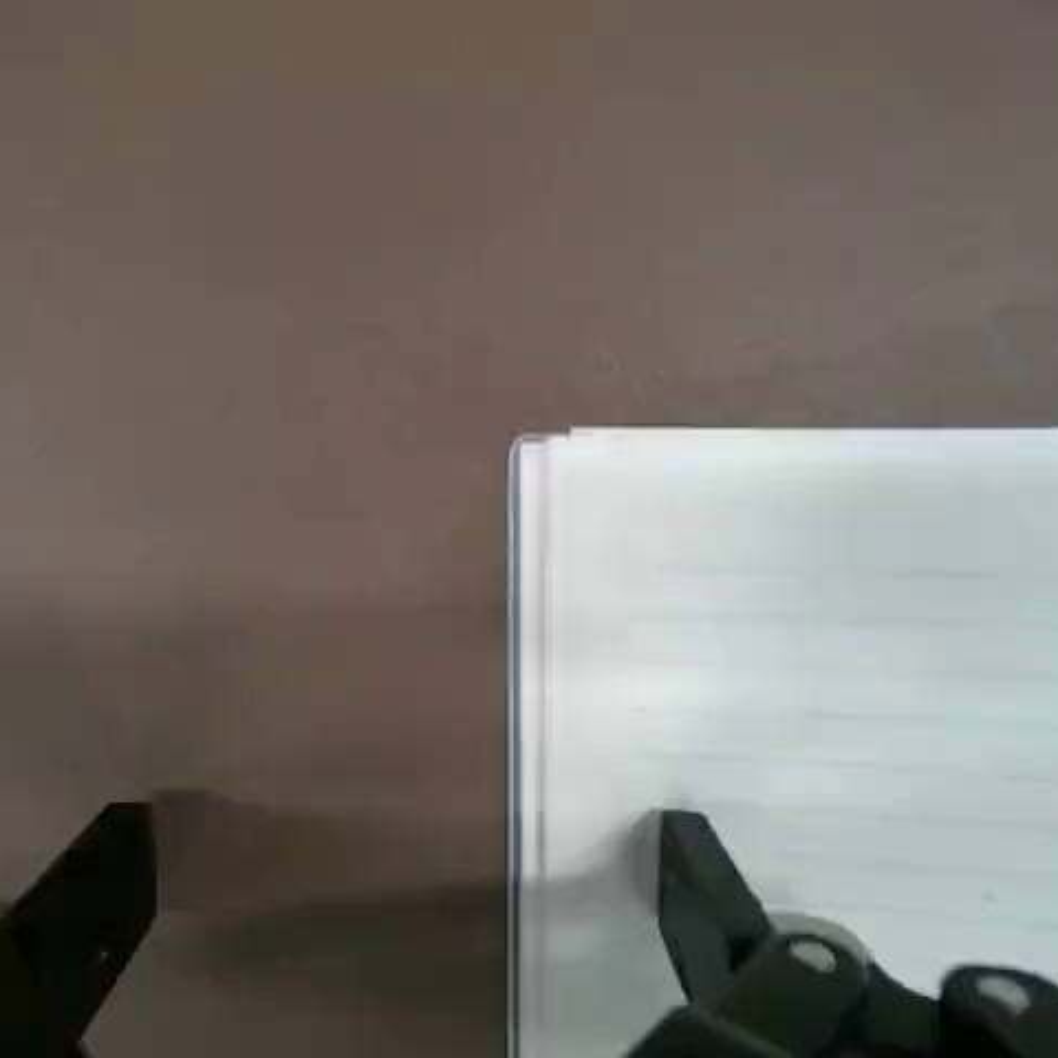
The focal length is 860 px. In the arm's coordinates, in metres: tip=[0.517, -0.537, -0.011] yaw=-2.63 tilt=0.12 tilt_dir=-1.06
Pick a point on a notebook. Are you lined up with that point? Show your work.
Notebook: pixel (865, 649)
Where the gripper would land: (410, 818)
Gap right in the picture ~ 0.079 m
Gap up in the picture ~ 0.032 m
Picture right, in the arm's axes = (cos(yaw), sin(yaw)) = (cos(-2.63), sin(-2.63)) = (-0.872, -0.490)
Picture up, in the arm's axes = (-sin(yaw), cos(yaw)) = (0.490, -0.872)
Move = gap right * picture right + gap up * picture up = 0.079 * (-0.872, -0.490) + 0.032 * (0.490, -0.872) = (-0.053, -0.067) m
New position = tip + move = (0.517, -0.537) + (-0.053, -0.067) = (0.464, -0.604) m
Length of the move = sqrt((-0.053)**2 + (-0.067)**2) = 0.085 m
Lined up (within 0.02 m)? 0.085 >= 0.02, so no
